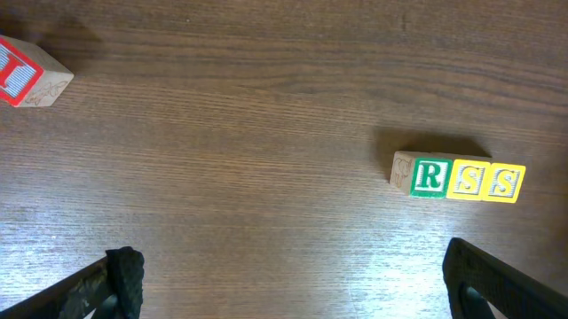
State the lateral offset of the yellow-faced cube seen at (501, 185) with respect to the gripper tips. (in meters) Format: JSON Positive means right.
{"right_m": 0.167}

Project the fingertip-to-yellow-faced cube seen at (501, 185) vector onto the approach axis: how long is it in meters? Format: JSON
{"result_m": 0.118}

